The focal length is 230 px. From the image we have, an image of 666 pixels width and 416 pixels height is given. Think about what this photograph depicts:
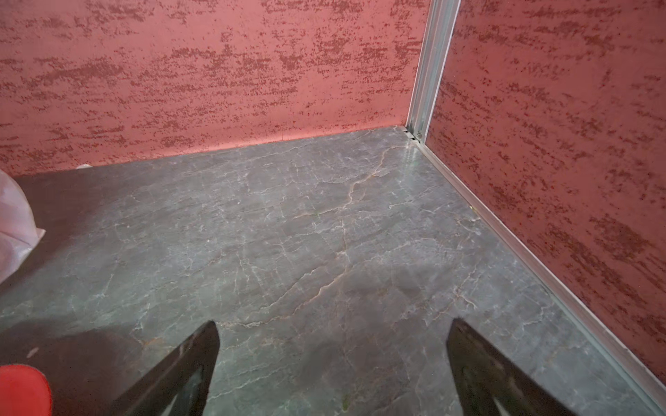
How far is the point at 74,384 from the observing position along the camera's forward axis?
0.577 ft

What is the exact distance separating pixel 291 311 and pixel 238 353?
5.0cm

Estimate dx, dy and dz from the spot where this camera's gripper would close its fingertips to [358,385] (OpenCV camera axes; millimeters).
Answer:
(22, 76, 78)

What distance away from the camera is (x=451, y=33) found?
38.1cm

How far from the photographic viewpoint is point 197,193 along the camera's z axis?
0.329 m

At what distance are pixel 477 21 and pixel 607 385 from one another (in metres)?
0.400

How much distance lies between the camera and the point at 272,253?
0.838 feet

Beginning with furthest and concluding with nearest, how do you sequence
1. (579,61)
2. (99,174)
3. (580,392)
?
1. (99,174)
2. (579,61)
3. (580,392)

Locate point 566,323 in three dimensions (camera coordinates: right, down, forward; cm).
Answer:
(20.1, 9.6, 19.8)

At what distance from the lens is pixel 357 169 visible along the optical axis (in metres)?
0.360

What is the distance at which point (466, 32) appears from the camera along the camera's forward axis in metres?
0.353

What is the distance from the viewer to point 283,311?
211 millimetres

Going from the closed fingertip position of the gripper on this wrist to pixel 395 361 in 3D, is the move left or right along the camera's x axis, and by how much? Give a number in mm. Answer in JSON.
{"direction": "right", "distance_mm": 53}

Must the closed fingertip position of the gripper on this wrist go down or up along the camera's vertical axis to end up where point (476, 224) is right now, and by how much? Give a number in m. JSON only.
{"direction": "up", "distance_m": 0.026}

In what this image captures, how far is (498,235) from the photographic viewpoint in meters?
0.264

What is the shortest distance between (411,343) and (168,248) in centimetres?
26.5

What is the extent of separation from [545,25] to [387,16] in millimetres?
209

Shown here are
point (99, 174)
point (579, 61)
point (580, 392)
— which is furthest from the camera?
point (99, 174)

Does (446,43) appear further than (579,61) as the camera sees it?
Yes

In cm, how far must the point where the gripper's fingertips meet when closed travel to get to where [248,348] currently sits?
13.1

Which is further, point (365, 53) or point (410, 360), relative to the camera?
point (365, 53)

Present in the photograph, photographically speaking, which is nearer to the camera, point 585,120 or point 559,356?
point 559,356

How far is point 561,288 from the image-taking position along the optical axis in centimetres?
27.1

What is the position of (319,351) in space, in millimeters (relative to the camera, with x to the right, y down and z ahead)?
(-8, 113, 188)

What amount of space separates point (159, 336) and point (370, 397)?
17.8 centimetres

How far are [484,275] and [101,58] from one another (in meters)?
0.541

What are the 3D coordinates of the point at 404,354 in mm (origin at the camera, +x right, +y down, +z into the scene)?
(60, 113, 186)
